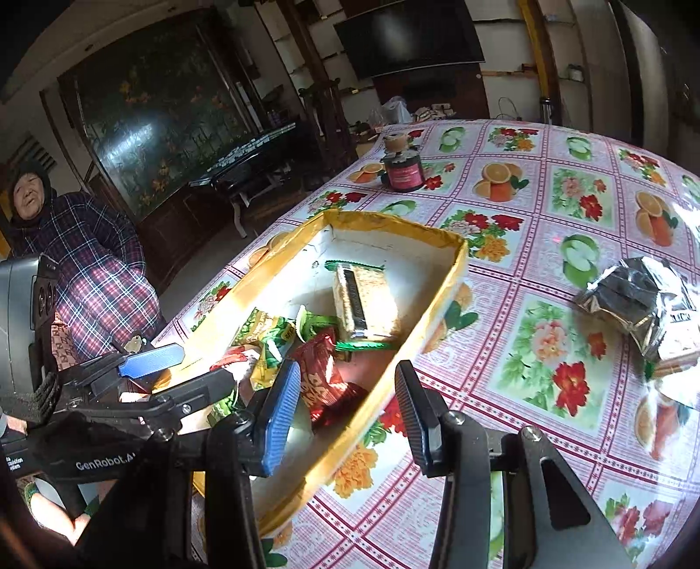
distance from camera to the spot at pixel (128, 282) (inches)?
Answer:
It's about 27.0 in away.
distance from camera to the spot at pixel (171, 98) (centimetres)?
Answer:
That's 181.2 cm.
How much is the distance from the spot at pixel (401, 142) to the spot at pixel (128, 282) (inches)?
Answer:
35.4 in or so.
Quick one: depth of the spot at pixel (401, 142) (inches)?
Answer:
Looks like 12.9 in.
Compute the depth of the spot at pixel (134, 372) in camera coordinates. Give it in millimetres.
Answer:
Somewhere near 152 mm.
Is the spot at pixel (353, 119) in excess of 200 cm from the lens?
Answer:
Yep
